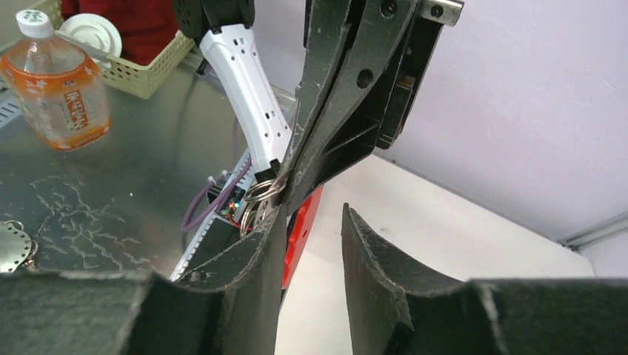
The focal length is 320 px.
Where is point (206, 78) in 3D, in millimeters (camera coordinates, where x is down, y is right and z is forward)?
(-214, -236, 681)

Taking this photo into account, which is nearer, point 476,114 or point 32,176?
point 32,176

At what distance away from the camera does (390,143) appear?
0.681ft

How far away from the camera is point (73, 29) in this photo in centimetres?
56.0

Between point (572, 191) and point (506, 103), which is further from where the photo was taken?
point (572, 191)

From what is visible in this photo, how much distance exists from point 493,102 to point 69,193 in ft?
2.459

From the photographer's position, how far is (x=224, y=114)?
25.34 inches

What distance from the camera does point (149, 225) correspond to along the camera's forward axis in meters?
0.474

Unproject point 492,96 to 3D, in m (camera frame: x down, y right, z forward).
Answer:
(-0.159, 0.343, 0.621)

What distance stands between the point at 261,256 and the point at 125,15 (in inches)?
28.58

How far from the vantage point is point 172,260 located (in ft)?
1.502

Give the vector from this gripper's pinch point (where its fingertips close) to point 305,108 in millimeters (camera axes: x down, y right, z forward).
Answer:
(-53, -4, 16)

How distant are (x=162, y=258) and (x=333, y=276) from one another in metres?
0.268

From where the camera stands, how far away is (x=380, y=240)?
0.101 meters

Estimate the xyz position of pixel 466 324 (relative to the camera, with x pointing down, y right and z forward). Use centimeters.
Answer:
(1.6, 1.6, 3.4)

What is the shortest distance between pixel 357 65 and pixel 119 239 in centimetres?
44.3

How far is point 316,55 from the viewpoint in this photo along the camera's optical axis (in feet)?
0.531

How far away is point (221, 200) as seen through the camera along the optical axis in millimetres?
538

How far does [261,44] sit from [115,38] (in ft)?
0.884

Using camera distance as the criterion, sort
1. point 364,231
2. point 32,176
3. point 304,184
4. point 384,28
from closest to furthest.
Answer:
point 364,231
point 384,28
point 304,184
point 32,176

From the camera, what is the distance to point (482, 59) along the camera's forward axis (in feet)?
1.885

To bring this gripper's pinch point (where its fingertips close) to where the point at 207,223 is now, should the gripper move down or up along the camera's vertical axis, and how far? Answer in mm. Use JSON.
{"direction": "down", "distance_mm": 57}

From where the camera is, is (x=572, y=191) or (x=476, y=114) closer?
(x=476, y=114)

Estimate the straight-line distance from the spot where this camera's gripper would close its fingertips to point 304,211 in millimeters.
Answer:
67

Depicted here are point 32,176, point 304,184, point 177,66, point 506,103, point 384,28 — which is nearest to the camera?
point 384,28

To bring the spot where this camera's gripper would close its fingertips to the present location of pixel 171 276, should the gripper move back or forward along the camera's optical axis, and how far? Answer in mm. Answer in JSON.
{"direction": "forward", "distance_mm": 297}

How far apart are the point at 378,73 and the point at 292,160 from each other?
0.061 m
